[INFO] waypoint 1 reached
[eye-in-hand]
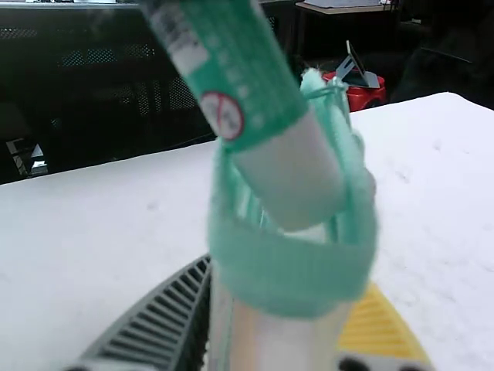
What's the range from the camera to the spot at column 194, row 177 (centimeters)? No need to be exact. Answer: 43 centimeters
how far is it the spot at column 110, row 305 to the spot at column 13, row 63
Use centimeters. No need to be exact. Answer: 40 centimeters
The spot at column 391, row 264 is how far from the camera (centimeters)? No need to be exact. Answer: 33 centimeters
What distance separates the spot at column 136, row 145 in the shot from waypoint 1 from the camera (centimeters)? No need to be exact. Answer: 69 centimeters
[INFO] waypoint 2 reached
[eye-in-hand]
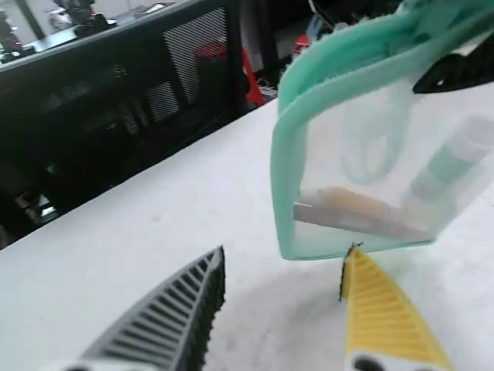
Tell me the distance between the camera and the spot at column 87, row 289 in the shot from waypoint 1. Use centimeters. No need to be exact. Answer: 30 centimeters
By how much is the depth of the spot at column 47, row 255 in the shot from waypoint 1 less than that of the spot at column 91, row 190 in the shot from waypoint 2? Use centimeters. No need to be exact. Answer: 36 centimeters
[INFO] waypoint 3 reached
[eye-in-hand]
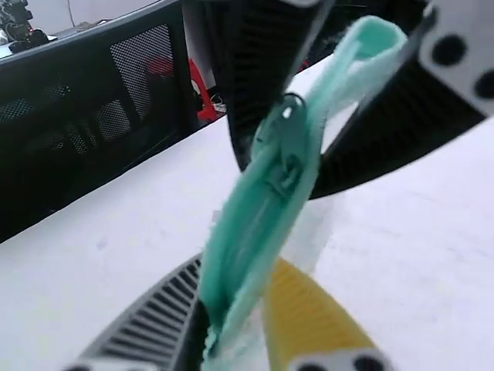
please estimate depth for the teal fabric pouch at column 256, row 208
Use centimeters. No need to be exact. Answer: 10 centimeters
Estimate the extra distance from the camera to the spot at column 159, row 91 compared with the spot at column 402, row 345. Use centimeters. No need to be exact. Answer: 43 centimeters
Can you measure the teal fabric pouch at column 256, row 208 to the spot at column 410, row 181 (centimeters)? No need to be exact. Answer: 31 centimeters
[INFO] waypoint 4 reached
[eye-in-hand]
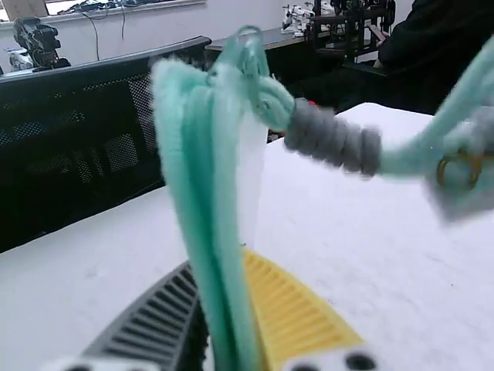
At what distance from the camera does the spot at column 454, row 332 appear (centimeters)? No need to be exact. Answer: 28 centimeters
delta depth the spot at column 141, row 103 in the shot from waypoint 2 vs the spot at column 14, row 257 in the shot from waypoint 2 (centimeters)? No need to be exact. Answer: 19 centimeters
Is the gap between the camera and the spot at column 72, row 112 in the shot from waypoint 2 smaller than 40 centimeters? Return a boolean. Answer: false
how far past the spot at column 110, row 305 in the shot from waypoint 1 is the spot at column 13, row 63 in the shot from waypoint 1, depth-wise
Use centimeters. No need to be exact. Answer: 20 centimeters
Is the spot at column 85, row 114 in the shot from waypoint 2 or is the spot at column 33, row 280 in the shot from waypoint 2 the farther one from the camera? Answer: the spot at column 85, row 114 in the shot from waypoint 2
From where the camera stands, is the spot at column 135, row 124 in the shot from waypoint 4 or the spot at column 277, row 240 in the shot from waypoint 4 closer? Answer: the spot at column 277, row 240 in the shot from waypoint 4
